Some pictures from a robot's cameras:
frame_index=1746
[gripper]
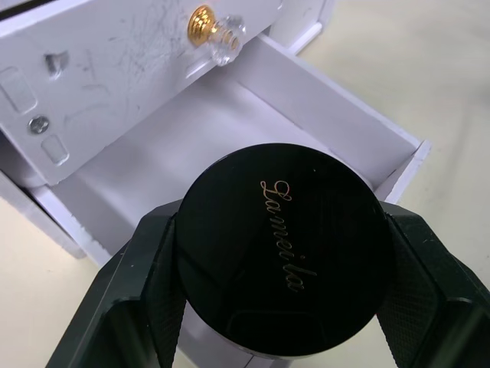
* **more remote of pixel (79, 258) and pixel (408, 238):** pixel (79, 258)
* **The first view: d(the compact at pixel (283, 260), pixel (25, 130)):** 0.078 meters
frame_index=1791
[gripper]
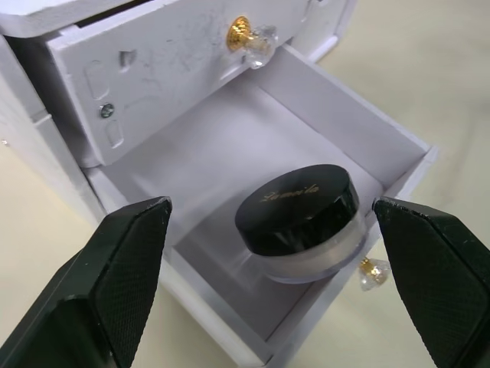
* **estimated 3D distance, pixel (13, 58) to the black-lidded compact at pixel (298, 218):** 0.101 meters
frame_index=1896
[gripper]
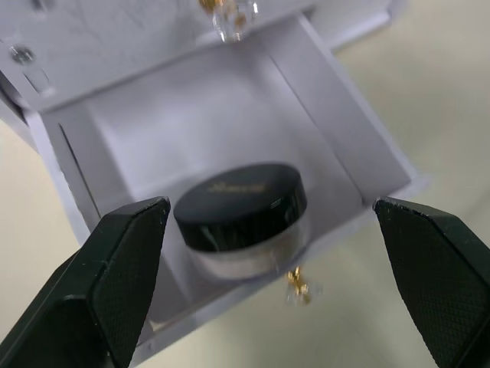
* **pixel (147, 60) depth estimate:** 0.123 meters
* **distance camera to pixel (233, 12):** 0.127 meters
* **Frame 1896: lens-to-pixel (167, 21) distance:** 0.114 meters
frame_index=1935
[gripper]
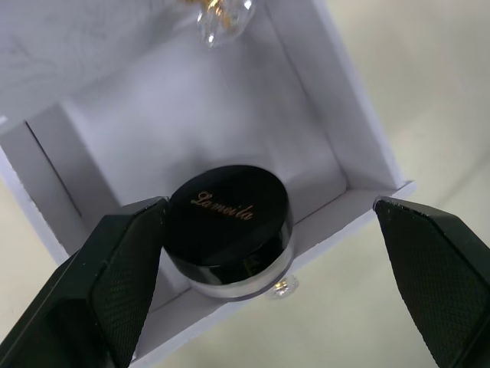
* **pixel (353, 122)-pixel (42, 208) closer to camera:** pixel (42, 208)
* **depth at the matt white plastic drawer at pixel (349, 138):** 0.153 meters
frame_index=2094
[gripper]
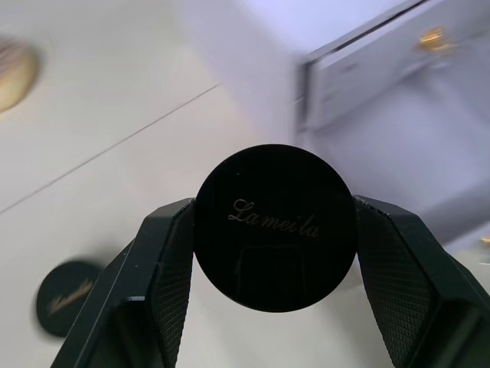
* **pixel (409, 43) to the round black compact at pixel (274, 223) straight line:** 0.149 meters
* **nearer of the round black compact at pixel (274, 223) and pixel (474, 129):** the round black compact at pixel (274, 223)
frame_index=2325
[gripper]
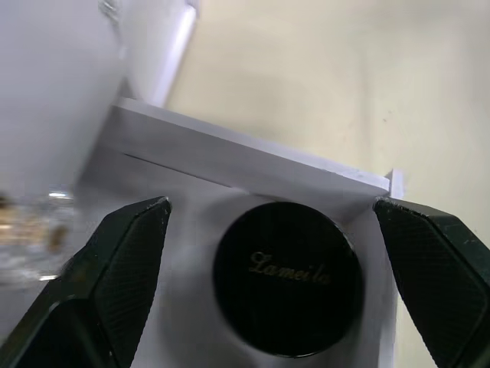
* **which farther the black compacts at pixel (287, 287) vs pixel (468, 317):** the black compacts at pixel (287, 287)
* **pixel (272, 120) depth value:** 0.193 meters
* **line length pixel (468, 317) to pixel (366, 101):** 0.174 meters
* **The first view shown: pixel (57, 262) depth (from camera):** 0.151 meters
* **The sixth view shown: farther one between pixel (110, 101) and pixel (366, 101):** pixel (366, 101)
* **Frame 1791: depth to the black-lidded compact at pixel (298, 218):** 0.116 meters
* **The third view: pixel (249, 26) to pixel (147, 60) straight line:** 0.050 meters
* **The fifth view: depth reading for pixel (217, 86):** 0.307 meters
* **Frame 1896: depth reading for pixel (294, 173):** 0.117 meters
